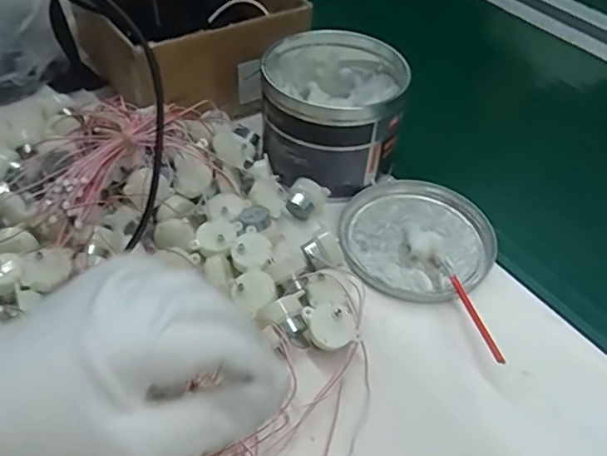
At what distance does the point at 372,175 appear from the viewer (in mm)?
497

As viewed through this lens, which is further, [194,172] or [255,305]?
[194,172]

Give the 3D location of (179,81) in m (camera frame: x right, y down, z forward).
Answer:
(-0.115, -0.136, 0.509)

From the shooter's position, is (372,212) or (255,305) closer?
(255,305)

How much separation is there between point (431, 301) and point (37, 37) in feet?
1.548

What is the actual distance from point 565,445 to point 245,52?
16.59 inches

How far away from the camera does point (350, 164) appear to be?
0.477 m

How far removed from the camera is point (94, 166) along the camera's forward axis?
41.3 centimetres

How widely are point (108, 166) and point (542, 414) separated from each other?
35.9 cm

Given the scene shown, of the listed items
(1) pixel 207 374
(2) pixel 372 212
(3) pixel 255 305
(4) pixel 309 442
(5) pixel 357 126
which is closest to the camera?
(1) pixel 207 374

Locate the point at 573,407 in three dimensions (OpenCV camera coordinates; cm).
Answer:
(18.4, 12.2, 37.4)

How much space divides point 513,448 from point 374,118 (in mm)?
261

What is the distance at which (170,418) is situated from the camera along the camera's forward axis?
216 millimetres

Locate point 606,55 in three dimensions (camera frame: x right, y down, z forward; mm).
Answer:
(402, -229, 727)

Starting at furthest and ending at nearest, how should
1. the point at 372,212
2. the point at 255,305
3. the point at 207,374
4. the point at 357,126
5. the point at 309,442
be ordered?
1. the point at 372,212
2. the point at 357,126
3. the point at 255,305
4. the point at 309,442
5. the point at 207,374

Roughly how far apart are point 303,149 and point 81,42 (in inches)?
13.37

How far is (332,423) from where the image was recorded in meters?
0.357

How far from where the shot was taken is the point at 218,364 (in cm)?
22.5

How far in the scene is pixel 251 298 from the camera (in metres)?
0.392

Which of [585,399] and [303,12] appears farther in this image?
[303,12]

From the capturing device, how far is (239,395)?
8.83 inches

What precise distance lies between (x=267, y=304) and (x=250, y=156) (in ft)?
0.553

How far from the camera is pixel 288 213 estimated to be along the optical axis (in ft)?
1.556
